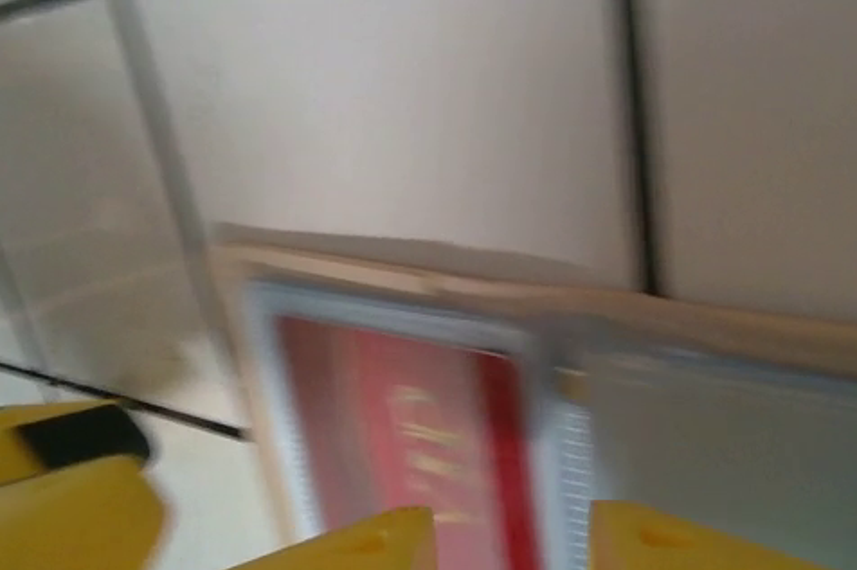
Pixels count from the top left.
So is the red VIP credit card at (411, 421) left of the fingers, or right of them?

Left

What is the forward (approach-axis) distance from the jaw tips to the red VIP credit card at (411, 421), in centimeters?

~2.7 cm

